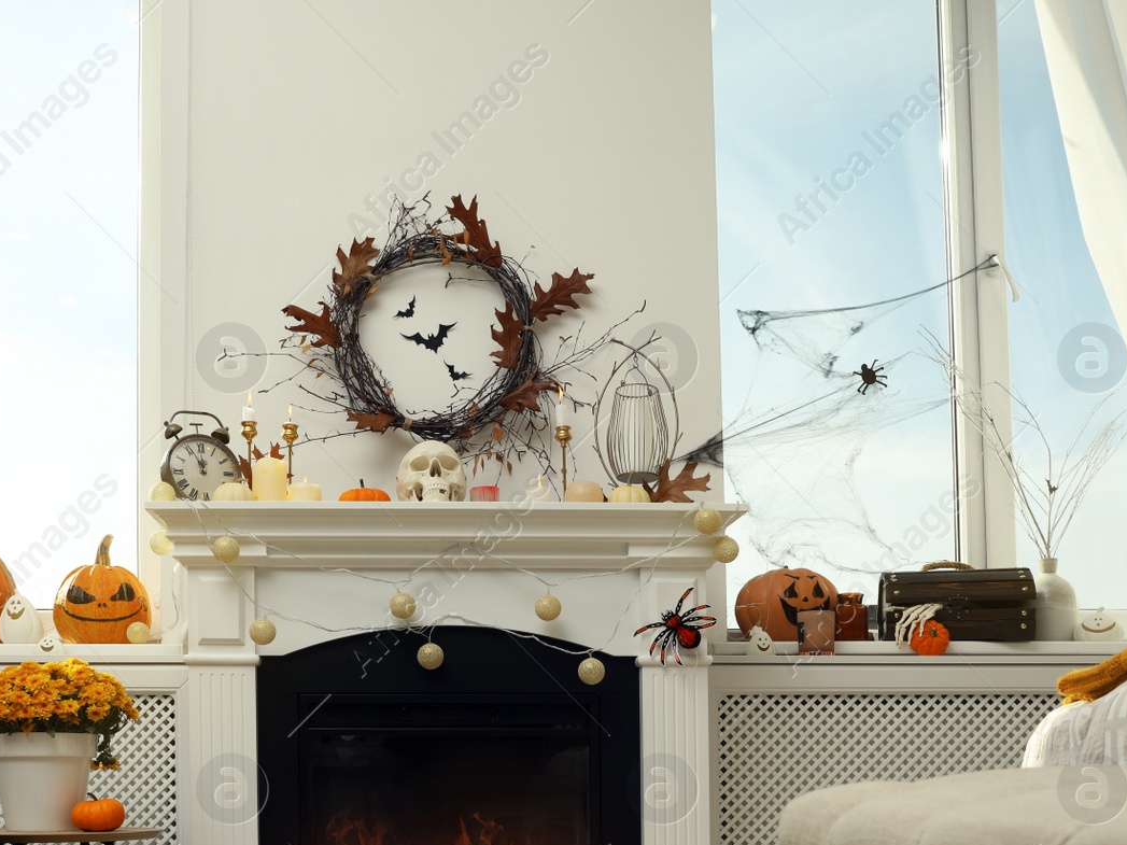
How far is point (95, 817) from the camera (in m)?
2.566
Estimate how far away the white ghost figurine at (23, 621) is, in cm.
316.4
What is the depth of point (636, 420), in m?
3.098
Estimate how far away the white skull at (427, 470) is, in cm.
303.3
